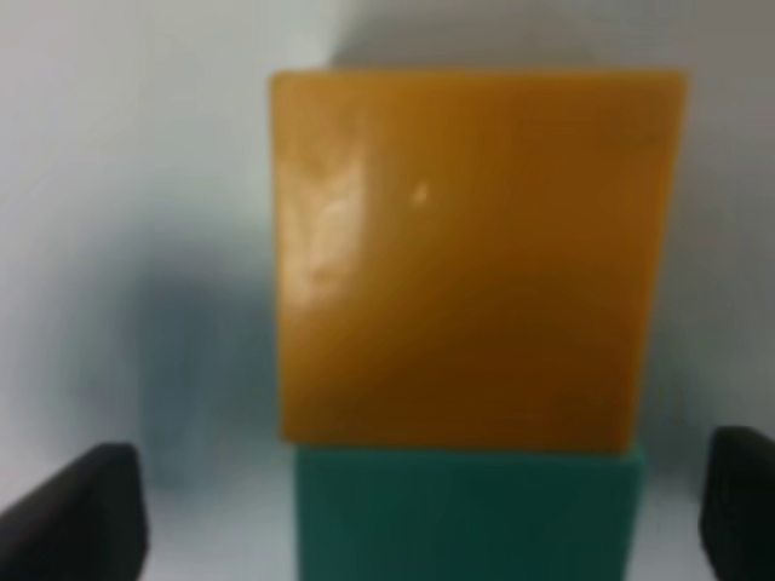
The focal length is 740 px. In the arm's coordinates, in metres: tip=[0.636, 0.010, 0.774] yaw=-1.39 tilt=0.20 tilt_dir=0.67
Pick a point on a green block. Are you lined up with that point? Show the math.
Green block: at (383, 515)
Going straight down, the gripper lands at: (405, 475)
Gap right in the image ≈ -0.003 m
Gap up in the image ≈ 0.001 m
Image right, in the arm's axes = (cos(yaw), sin(yaw)) = (cos(-1.39), sin(-1.39)) = (0.180, -0.984)
Image up, in the arm's axes = (-sin(yaw), cos(yaw)) = (0.984, 0.180)
Move = gap right · image right + gap up · image up = -0.003 · (0.180, -0.984) + 0.001 · (0.984, 0.180) = (0.000, 0.003) m
Target = tip + move = (0.636, 0.010) + (0.000, 0.003) = (0.636, 0.013) m
Length of the move = √(0.000² + 0.003²) = 0.003 m
Lined up (within 0.02 m)? 0.003 < 0.02, so yes
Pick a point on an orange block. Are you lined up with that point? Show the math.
Orange block: at (469, 217)
Going straight down, the gripper lands at: (405, 475)
Gap right in the image ≈ 0.008 m
Gap up in the image ≈ 0.044 m
Image right, in the arm's axes = (cos(yaw), sin(yaw)) = (cos(-1.39), sin(-1.39)) = (0.180, -0.984)
Image up, in the arm's axes = (-sin(yaw), cos(yaw)) = (0.984, 0.180)
Move = gap right · image right + gap up · image up = 0.008 · (0.180, -0.984) + 0.044 · (0.984, 0.180) = (0.045, 0.000) m
Target = tip + move = (0.636, 0.010) + (0.045, 0.000) = (0.681, 0.010) m
Length of the move = √(0.045² + 0.000²) = 0.045 m
Lined up (within 0.02 m)? 0.045 ≥ 0.02, so no
